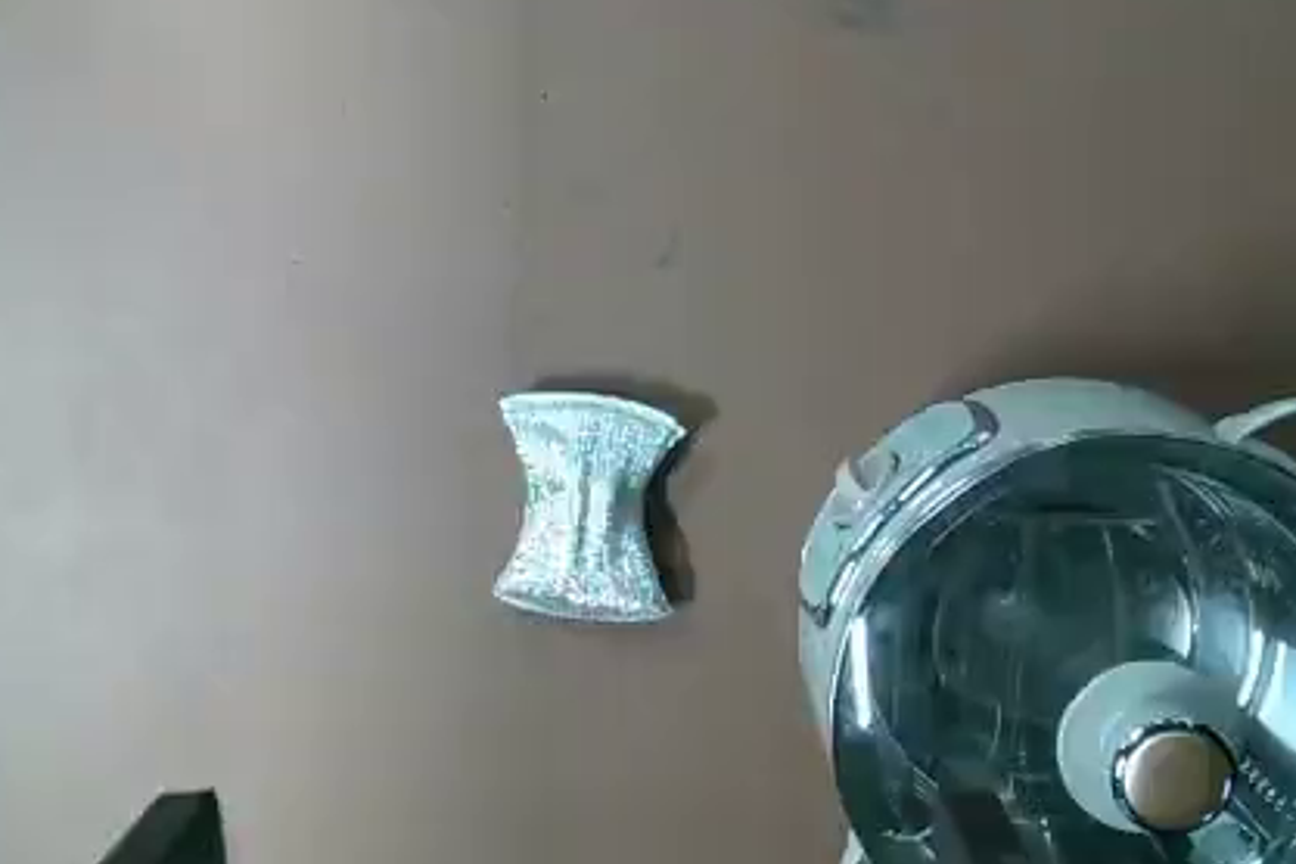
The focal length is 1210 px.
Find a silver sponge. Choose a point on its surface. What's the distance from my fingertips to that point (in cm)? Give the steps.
Where the fingertips would meet: pixel (590, 803), depth ≈ 15.6 cm
Silver sponge: pixel (592, 508), depth ≈ 61.0 cm
Ahead = object depth - fingertip depth = 61.0 - 15.6 = 45.4 cm
Right of the fingertips ≈ -2.4 cm
Down from the fingertips ≈ 1.0 cm
Straight-line distance = √(ahead² + right² + down²) = √(45.4² + (-2.4)² + 1.0²) = 45.5 cm
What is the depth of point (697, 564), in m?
0.626
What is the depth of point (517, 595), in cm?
62.7
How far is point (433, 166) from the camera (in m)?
0.606
